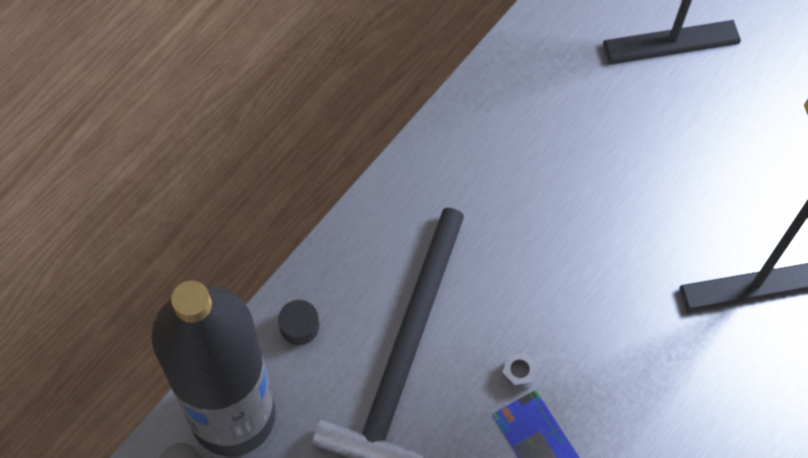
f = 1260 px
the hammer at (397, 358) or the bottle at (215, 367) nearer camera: the bottle
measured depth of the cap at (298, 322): 4.3 feet
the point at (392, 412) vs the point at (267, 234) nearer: the point at (392, 412)
